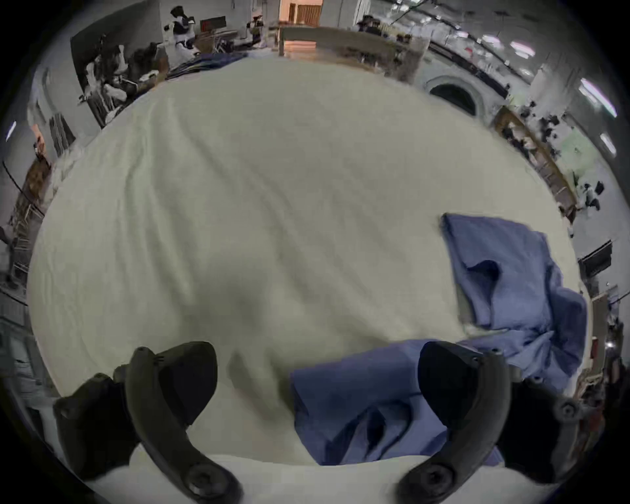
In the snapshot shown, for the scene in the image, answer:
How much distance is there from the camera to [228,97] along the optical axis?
229 mm
